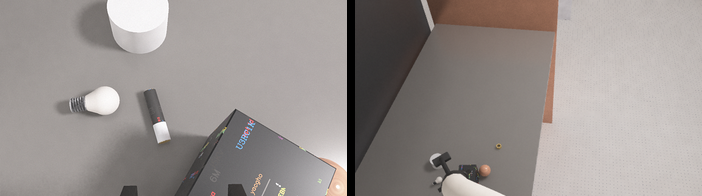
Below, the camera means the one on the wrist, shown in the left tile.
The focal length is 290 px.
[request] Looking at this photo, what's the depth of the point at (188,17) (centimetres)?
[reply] 26.8 cm
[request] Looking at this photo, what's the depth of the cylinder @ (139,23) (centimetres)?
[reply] 22.1 cm
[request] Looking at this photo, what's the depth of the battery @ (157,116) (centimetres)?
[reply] 22.3 cm
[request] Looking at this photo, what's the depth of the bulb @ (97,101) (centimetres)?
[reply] 21.3 cm
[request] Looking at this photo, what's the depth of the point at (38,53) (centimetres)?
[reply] 24.5 cm
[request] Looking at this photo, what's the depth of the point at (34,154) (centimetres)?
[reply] 21.7 cm
